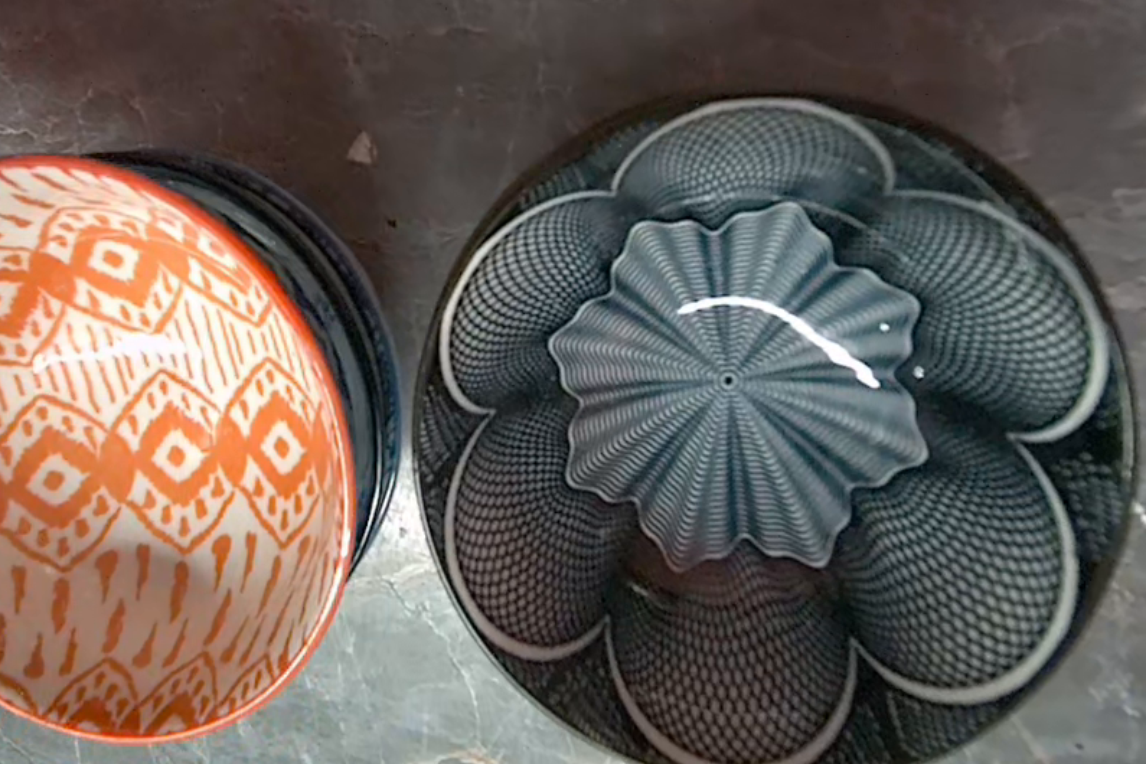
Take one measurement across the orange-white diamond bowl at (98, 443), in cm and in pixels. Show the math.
Real size ~ 12.4 cm
Edges: (77, 158), (118, 742)
Apparent size = sqrt((118 - 77)**2 + (742 - 158)**2) = 585 px
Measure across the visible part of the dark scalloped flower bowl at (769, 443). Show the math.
Real size ~ 11.4 cm
Edges: (414, 442), (1135, 442)
Apparent size = 1135 - 414 = 721 px
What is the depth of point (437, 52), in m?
0.27
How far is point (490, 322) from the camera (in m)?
0.18
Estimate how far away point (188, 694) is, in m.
0.22
